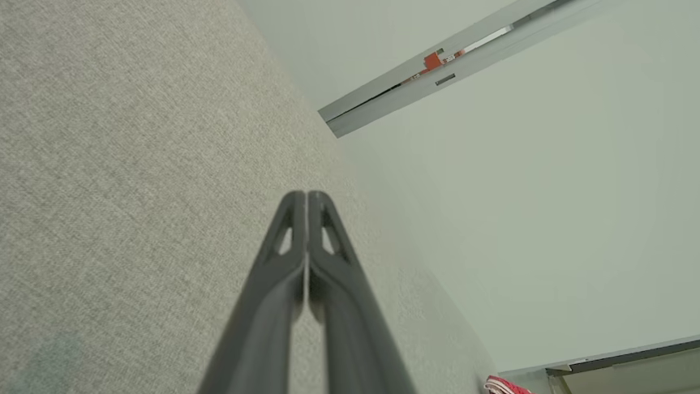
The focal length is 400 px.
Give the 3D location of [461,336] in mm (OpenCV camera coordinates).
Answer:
(160, 202, 604)

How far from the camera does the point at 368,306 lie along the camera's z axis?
72mm

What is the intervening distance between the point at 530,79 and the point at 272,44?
45.3cm

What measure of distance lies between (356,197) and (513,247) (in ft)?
2.155

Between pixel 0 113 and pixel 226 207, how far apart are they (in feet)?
0.407

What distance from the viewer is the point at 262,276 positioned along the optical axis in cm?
7.4

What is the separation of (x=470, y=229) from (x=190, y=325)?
2.731 ft

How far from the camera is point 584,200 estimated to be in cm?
87.3

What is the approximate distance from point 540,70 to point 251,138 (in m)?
0.602

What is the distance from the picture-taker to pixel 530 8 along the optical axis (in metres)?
0.645

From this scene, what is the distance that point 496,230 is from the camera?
939 millimetres

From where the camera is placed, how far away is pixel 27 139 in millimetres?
143

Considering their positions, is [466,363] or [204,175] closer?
[204,175]

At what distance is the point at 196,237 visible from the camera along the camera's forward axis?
8.13 inches

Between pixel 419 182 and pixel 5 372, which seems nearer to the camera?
pixel 5 372

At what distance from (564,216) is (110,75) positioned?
92.0 centimetres

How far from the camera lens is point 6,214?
13.0 cm

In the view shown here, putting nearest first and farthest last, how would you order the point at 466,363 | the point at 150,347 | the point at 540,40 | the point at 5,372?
the point at 5,372 → the point at 150,347 → the point at 466,363 → the point at 540,40

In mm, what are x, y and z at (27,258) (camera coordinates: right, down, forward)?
(-121, 24, 133)

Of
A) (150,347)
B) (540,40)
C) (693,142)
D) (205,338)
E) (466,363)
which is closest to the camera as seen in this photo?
(150,347)

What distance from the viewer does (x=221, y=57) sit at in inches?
11.59

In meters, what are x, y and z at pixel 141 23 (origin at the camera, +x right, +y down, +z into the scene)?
(-0.129, -0.109, 0.226)
